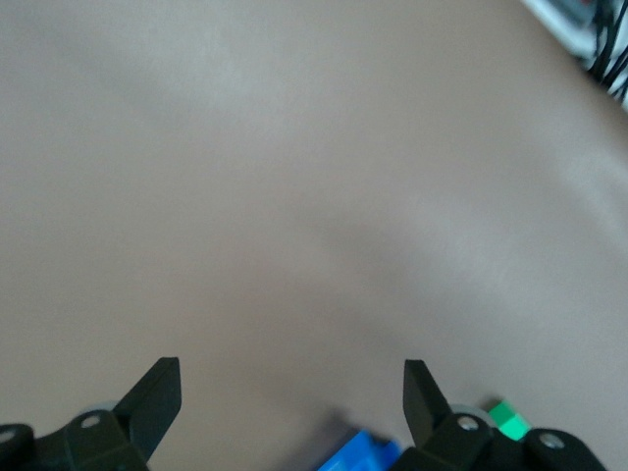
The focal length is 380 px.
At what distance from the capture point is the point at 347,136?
45.1 cm

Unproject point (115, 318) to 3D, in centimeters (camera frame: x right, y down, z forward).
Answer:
(-26.6, 10.4, 49.9)

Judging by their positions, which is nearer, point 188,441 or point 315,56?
point 315,56

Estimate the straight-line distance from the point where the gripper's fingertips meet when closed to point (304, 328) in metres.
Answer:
0.349

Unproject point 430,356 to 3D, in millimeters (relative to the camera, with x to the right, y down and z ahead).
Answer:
(156, 162, 524)

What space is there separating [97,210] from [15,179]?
10.2cm

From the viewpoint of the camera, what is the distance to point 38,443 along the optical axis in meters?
0.104

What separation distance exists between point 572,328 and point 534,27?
389mm

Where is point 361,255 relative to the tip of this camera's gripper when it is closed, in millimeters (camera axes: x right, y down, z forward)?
(67, -42, 325)

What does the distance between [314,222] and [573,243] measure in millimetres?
347

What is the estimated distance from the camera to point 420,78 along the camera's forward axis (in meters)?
0.437

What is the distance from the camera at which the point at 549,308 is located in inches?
20.36

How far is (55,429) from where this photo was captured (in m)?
0.534

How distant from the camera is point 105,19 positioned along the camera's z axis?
1.372ft

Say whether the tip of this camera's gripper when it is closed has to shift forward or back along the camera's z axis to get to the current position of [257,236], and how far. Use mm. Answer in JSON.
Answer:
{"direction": "forward", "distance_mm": 314}

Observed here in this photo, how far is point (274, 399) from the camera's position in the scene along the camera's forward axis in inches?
20.92

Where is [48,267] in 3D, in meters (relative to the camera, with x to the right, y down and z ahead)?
(-0.343, 0.035, 0.482)

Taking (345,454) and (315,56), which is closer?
(315,56)

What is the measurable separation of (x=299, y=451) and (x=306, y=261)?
0.950ft

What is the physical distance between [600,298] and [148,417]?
59.1 centimetres

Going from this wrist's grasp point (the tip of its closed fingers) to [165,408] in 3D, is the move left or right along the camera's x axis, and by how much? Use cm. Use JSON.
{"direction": "left", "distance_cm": 4.5}

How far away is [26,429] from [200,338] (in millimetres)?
419

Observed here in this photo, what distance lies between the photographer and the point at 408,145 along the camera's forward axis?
0.458 meters

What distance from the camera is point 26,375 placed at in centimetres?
51.6
